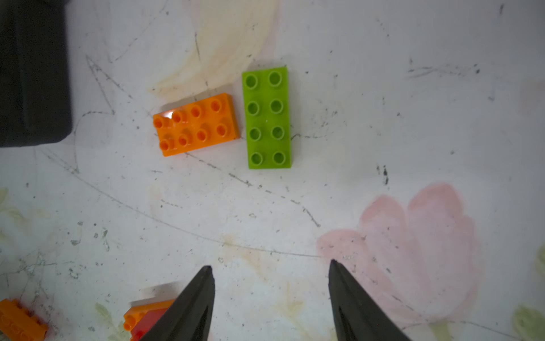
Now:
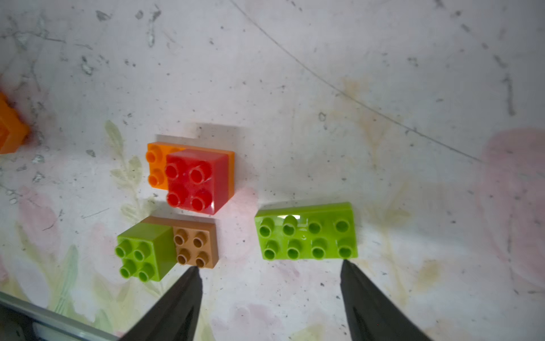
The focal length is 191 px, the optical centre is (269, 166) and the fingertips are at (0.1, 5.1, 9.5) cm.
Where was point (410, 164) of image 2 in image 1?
[284, 271]
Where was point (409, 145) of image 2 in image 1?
[276, 260]
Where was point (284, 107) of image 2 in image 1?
[197, 262]
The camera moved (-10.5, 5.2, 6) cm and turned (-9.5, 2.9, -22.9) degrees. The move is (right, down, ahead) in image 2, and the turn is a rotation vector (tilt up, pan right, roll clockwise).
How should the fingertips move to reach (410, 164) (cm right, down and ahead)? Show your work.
In image 1: (284, 271)
Lens distortion: small
With the camera's turn undone = (284, 271) rotated by (9.5, -2.9, 22.9) degrees = (241, 230)
Parallax in x = 241 - 410 = -169 px
Pixels from centre = 241 - 269 = -28 px
Depth = (focal length * move right - pixels from centre * move ahead) / parallax = (191 * (-10.5) - (-28) * 6) / (-169) = (-2005.5 - (-168)) / (-169) = -1837.5 / (-169) = 10.9 cm
Right of the camera = (x - centre x) * depth / focal length = (410 - 269) * 10.9 / 191 = 8.0 cm
Down from the camera = (y - centre y) * depth / focal length = (164 - 166) * 10.9 / 191 = -0.1 cm
From the fingertips = (right, down, depth) - fingertips = (8.0, -0.1, 10.9) - (0.1, 5.1, 9.5) = (7.9, -5.2, 1.4) cm
Between the fingers? no
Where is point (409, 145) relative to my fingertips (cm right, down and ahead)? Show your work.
In image 1: (276, 260)
Lens distortion: small
With the camera's turn undone = (276, 260) rotated by (9.5, -2.9, 22.9) degrees = (237, 218)
Parallax in x = 237 - 409 = -172 px
Pixels from centre = 237 - 269 = -32 px
Depth = (focal length * move right - pixels from centre * move ahead) / parallax = (191 * (-10.5) - (-32) * 6) / (-172) = (-2005.5 - (-192)) / (-172) = -1813.5 / (-172) = 10.5 cm
Right of the camera = (x - centre x) * depth / focal length = (409 - 269) * 10.5 / 191 = 7.7 cm
Down from the camera = (y - centre y) * depth / focal length = (145 - 166) * 10.5 / 191 = -1.2 cm
From the fingertips = (right, down, depth) - fingertips = (7.7, -1.2, 10.5) - (0.1, 5.1, 9.5) = (7.6, -6.3, 1.0) cm
Between the fingers? no
